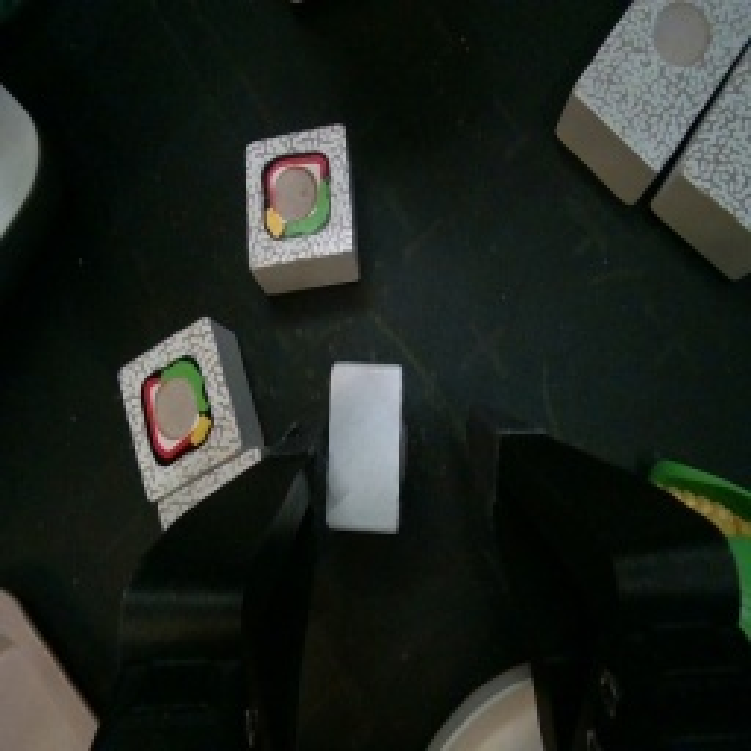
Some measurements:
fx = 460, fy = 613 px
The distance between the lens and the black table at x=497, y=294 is 17.2 centimetres.
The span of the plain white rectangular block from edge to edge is 2.1 centimetres.
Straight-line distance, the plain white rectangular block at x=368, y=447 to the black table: 7.3 centimetres.
